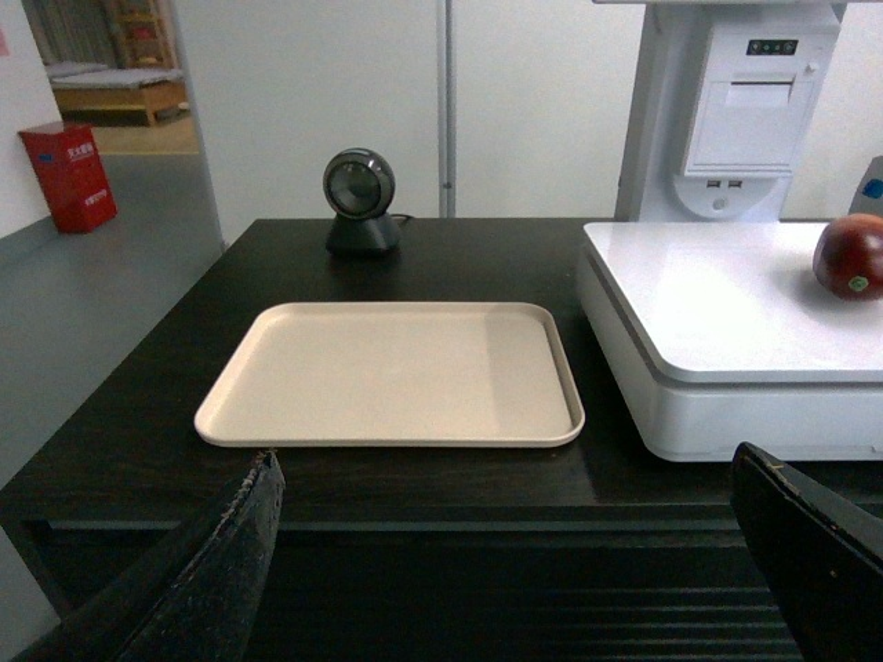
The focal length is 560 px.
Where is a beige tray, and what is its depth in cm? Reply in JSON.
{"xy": [393, 373], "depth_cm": 49.7}
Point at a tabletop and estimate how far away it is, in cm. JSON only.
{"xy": [152, 414], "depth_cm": 45.0}
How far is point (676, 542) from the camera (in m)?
0.377
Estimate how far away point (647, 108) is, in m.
0.614
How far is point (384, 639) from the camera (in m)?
0.414
